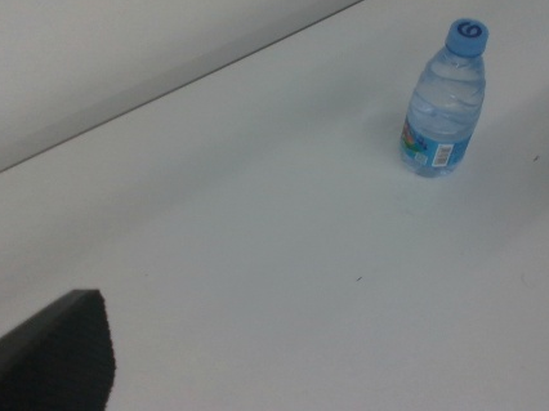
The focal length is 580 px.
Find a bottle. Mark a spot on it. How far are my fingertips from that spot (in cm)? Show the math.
Where the fingertips would meet: at (339, 322), depth ≈ 11.9 cm
Bottle: at (447, 95), depth ≈ 49.6 cm
Ahead = object depth - fingertip depth = 49.6 - 11.9 = 37.7 cm
Right of the fingertips ≈ 10.4 cm
Down from the fingertips ≈ -10.2 cm
Straight-line distance = √(ahead² + right² + down²) = √(37.7² + 10.4² + (-10.2)²) = 40.4 cm
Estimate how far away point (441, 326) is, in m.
0.486
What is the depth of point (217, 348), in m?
0.471
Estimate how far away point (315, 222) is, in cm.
54.2
